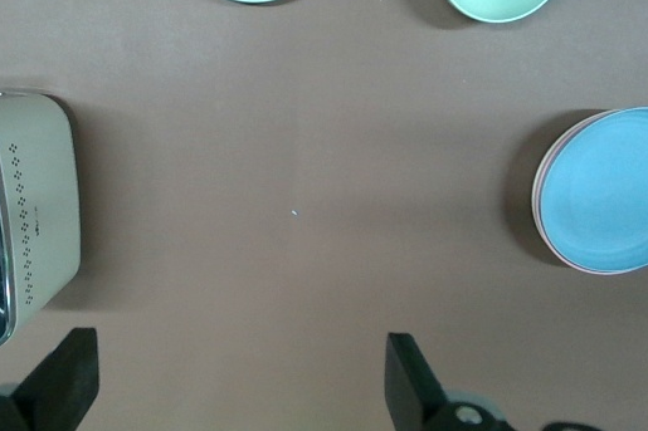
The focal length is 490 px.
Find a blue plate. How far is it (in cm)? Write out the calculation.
Position in the image: (603, 181)
Opposite edges: (602, 114), (602, 273)
Apparent size = 273 - 114 = 159 px
True size ≈ 19.2 cm
Depth = focal length · true size / apparent size = 490 · 19.2 / 159 = 59.2 cm
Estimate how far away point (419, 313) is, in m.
0.635
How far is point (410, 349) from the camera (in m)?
0.137
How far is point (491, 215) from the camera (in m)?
0.603
